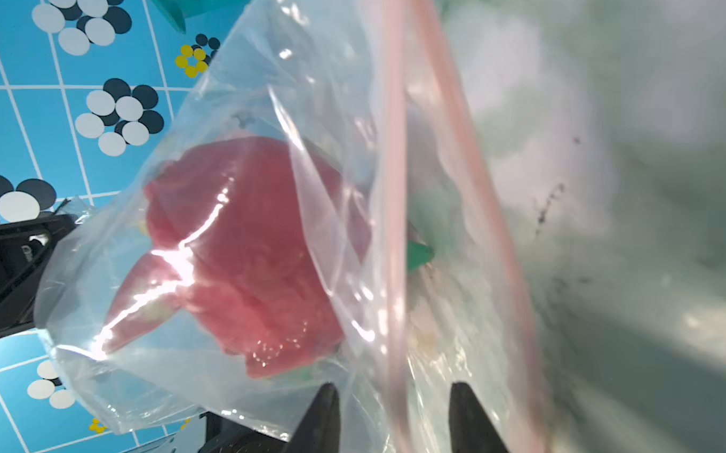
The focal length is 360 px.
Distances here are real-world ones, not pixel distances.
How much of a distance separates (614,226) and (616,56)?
0.028m

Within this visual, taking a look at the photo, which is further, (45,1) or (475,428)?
(45,1)

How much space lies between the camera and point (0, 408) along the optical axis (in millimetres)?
670

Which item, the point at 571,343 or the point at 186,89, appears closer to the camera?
the point at 571,343

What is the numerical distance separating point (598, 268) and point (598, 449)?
4.0 centimetres

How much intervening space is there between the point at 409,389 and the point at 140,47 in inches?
24.23

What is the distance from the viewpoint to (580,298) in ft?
0.250

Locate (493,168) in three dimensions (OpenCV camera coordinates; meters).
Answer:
(0.035, -0.015, 0.093)

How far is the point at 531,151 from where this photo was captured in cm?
8.0

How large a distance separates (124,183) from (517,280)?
67.1 centimetres

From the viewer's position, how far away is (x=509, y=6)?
77mm

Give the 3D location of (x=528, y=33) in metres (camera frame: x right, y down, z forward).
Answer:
(0.036, -0.039, 0.073)

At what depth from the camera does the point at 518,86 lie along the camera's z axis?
0.079 m

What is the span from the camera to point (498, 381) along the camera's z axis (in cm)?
11.1

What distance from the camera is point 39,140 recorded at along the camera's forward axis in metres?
0.556

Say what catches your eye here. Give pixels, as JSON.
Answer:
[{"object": "zip strip", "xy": [393, 163]}]

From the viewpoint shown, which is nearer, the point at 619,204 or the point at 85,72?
the point at 619,204

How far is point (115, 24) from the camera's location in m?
0.535
